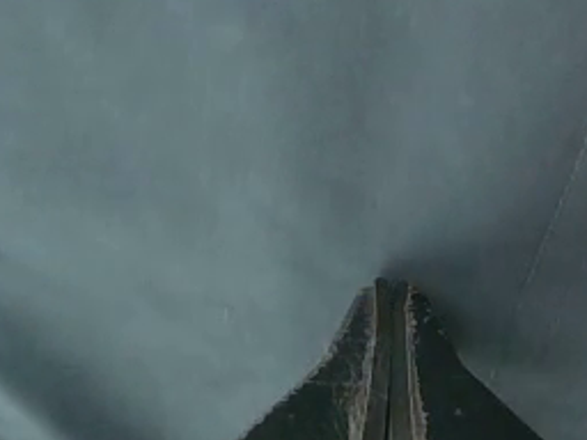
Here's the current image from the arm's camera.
nearer to lens (pixel (301,429) / pixel (244,360)): pixel (301,429)
nearer to lens (pixel (56,431) / pixel (491,429)): pixel (491,429)
3D distance between pixel (301,429) and pixel (56,431): 5 inches
distance from camera to pixel (44,8): 7 inches
pixel (163,365) distance from lens: 7 inches
pixel (255,246) depth estimate: 6 inches
direct distance pixel (491,429)–pixel (244,360): 3 inches
